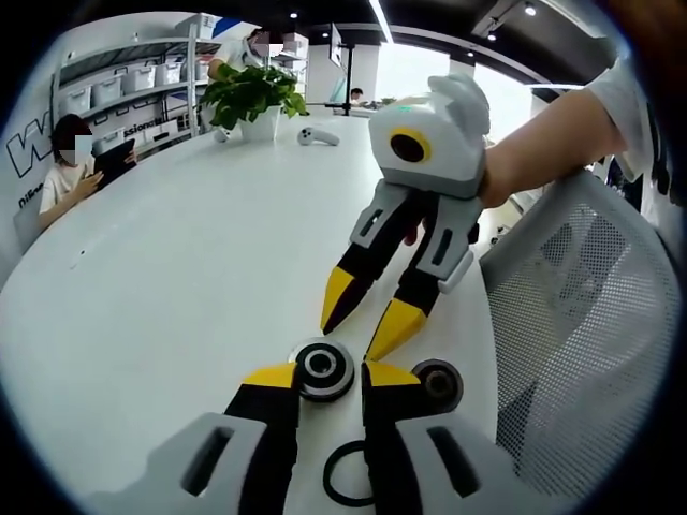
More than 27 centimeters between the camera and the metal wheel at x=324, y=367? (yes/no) no
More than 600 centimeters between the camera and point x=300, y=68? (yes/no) no
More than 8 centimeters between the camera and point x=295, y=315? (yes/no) yes
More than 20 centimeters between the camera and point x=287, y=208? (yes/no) yes
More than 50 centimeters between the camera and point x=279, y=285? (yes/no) no
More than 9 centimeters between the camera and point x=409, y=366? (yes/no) yes
